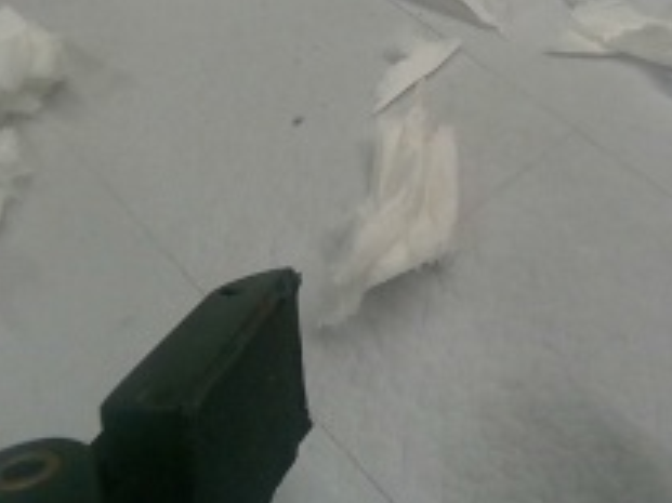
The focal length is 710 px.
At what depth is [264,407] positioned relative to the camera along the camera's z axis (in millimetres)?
85

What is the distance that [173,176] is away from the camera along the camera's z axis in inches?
6.97

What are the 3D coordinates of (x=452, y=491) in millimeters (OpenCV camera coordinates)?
(21, 44, 125)

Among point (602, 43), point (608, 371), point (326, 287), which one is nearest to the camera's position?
point (608, 371)

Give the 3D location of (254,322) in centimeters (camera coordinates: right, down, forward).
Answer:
(-0.9, 0.8, 8.6)

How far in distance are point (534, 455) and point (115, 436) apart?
0.082 meters

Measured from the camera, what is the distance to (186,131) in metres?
0.185

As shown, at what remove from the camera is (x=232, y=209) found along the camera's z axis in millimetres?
169

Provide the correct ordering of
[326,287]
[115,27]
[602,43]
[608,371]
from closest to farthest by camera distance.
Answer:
[608,371] → [326,287] → [602,43] → [115,27]

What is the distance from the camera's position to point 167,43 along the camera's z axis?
0.205 meters

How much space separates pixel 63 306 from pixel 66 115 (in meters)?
0.057

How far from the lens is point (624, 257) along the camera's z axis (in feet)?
0.477

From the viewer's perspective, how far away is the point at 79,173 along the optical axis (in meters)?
0.182

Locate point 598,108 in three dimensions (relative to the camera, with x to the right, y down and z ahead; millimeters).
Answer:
(66, -36, 170)

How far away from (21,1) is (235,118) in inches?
3.28

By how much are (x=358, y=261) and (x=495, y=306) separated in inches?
1.17

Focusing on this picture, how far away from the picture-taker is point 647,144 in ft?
0.530

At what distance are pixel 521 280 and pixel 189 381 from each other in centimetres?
9.1

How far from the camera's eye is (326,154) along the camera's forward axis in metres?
0.174

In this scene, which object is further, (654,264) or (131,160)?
(131,160)

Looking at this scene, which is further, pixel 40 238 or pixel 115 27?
pixel 115 27

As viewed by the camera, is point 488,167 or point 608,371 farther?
point 488,167

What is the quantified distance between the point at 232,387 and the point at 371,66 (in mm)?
130
